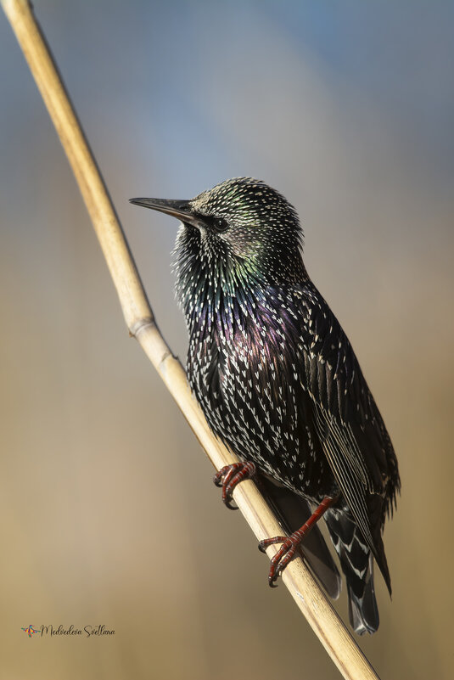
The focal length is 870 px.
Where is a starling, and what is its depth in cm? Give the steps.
Pixel: (283, 384)
Endpoints: (209, 191), (375, 629)
Span in pixels = √((375 - 209)² + (629 - 191)²) = 468 px
Physical span ≈ 16.0 cm
Depth = focal length × physical span / span in pixels = 870 × 16.0 / 468 = 29.7 cm
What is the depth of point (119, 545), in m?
0.40
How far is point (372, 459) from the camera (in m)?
0.30
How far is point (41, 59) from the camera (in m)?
0.30
